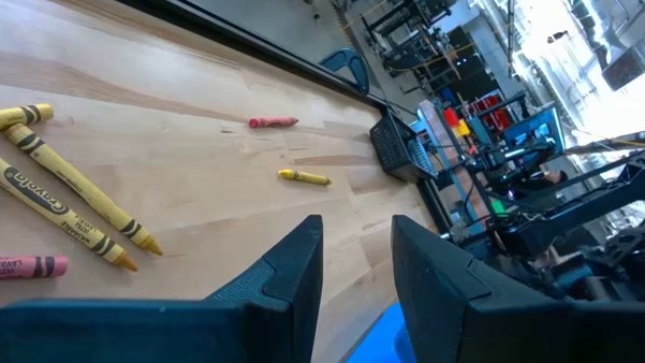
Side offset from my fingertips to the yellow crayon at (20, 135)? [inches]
6.2 inches to the left
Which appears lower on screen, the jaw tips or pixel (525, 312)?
pixel (525, 312)
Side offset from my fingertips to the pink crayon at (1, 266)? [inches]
5.5 inches to the left
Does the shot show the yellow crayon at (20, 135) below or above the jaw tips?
above
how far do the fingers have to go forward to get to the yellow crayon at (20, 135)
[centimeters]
6.3 centimeters
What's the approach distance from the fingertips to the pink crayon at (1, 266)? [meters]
0.018 meters
